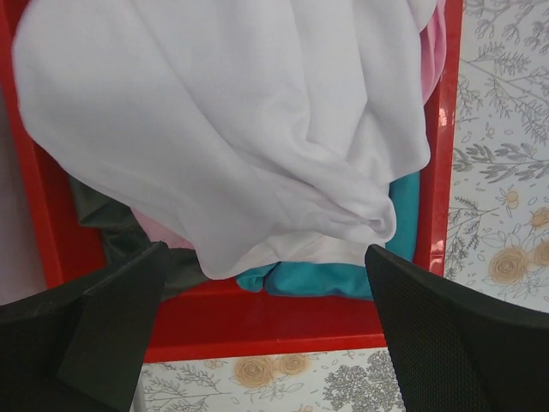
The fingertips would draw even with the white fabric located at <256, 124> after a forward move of two inches.
